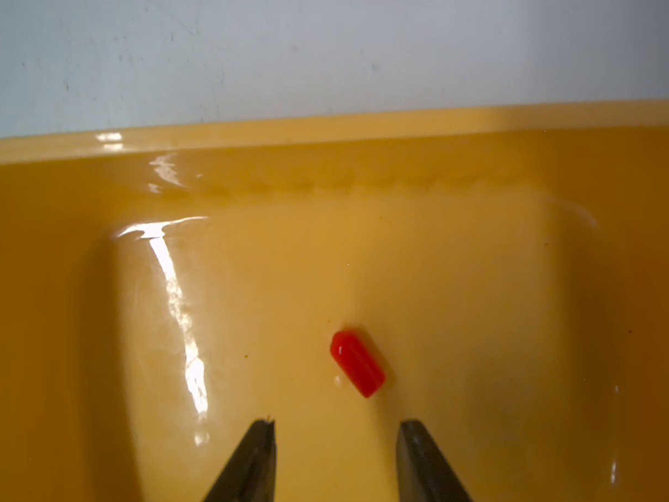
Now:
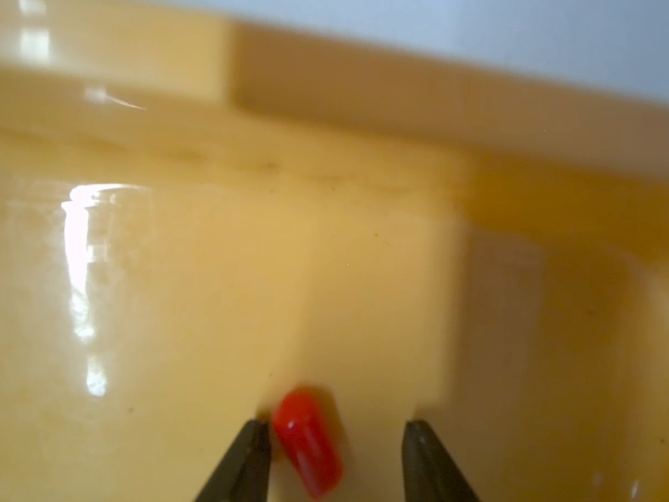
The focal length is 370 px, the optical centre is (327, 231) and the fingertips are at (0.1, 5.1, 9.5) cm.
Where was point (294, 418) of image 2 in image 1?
[345, 345]
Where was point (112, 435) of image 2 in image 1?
[237, 374]
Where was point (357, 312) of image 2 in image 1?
[375, 270]
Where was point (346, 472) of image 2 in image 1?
[387, 379]
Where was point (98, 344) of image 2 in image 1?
[223, 316]
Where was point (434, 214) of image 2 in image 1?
[414, 195]
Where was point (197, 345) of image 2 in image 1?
[279, 308]
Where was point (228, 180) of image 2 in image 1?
[285, 200]
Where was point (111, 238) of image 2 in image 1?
[224, 248]
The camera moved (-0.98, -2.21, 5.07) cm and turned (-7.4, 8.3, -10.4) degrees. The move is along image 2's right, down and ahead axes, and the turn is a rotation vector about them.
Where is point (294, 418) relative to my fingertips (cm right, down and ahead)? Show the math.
In image 1: (345, 345)
Lens distortion: small
Without the rotation = (345, 345) rotated by (7.4, -8.3, 10.4) degrees = (276, 292)
Disparity in y = 292 - 418 = -126 px
Pixels from centre = 292 - 231 = 61 px
Depth = (focal length · move down - pixels from centre · move ahead) / disparity = (370 · (-2.21) - 61 · 5.07) / (-126) = (-817.7 - 309.27) / (-126) = -1126.97 / (-126) = 8.9 cm
Right of the camera ≈ -0.8 cm
Down from the camera ≈ 4.2 cm
From the fingertips = (right, down, depth) - fingertips = (-0.8, 4.2, 8.9) - (0.1, 5.1, 9.5) = (-0.9, -0.9, -0.6) cm
Would closing now pinch that exact spot? yes
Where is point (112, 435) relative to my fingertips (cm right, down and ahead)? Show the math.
In image 1: (237, 374)
Lens distortion: small
Without the rotation = (237, 374) rotated by (7.4, -8.3, 10.4) degrees = (162, 304)
Disparity in y = 304 - 435 = -131 px
Pixels from centre = 304 - 231 = 73 px
Depth = (focal length · move down - pixels from centre · move ahead) / disparity = (370 · (-2.21) - 73 · 5.07) / (-131) = (-817.7 - 370.11) / (-131) = -1187.81 / (-131) = 9.1 cm
Right of the camera ≈ -5.3 cm
Down from the camera ≈ 4.7 cm
From the fingertips = (right, down, depth) - fingertips = (-5.3, 4.7, 9.1) - (0.1, 5.1, 9.5) = (-5.4, -0.4, -0.4) cm
Would closing now pinch that exact spot? no
